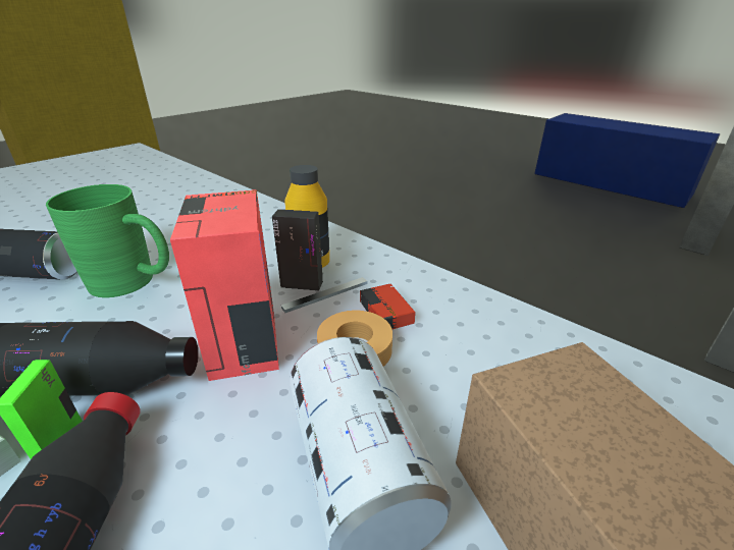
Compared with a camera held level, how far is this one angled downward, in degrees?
32 degrees
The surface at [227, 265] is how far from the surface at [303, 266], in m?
0.151 metres
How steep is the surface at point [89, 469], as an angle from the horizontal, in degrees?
45 degrees
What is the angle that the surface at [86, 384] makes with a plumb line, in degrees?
1 degree
